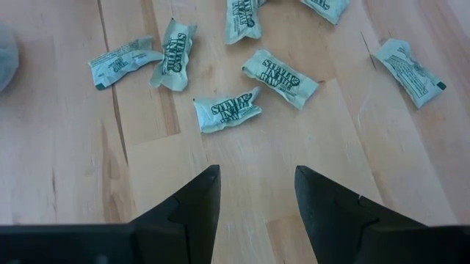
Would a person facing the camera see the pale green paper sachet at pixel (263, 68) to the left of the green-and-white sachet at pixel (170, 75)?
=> yes
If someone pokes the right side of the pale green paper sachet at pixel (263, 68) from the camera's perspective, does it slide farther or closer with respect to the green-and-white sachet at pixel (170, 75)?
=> closer
